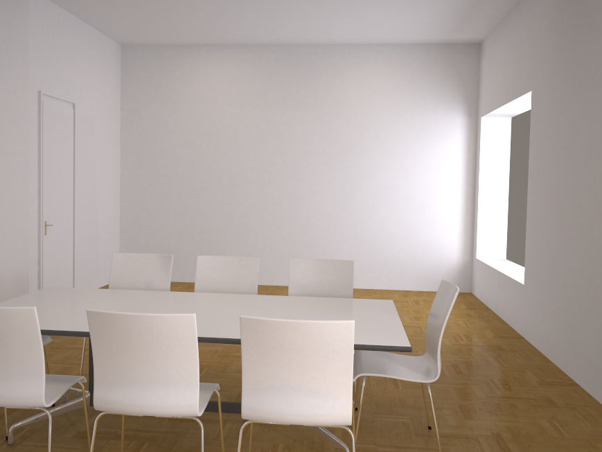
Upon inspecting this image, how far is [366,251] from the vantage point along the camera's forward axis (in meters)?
8.90

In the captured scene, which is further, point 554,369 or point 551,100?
point 551,100

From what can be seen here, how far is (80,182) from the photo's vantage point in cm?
774

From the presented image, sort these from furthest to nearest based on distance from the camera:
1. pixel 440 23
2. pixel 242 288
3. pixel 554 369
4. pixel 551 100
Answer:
pixel 440 23 > pixel 551 100 > pixel 554 369 > pixel 242 288

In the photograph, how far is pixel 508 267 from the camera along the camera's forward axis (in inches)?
301

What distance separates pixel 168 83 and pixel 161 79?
0.13 m

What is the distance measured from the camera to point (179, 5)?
6.93 meters

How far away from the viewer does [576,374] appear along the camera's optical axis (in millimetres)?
4803

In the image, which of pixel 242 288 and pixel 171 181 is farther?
pixel 171 181

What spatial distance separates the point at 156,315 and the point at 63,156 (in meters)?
5.33

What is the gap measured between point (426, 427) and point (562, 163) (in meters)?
2.65

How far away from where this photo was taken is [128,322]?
2.55 meters

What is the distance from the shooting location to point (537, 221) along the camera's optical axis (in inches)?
230

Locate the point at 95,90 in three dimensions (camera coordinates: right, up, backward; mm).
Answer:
(-2755, 1814, -8122)

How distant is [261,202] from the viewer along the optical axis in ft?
29.4

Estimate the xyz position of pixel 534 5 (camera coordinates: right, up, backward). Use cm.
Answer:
(230, 218, -609)

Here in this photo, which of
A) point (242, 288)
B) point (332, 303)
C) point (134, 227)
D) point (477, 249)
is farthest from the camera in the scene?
point (134, 227)

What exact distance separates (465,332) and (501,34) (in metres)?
3.62

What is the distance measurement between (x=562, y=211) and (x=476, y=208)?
3406 millimetres

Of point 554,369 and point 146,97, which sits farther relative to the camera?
point 146,97

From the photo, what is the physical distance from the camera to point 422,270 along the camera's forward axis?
886 cm

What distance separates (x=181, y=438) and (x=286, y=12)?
5.23 metres

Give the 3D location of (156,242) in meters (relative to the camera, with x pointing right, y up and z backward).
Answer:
(-2.17, -0.25, -9.13)
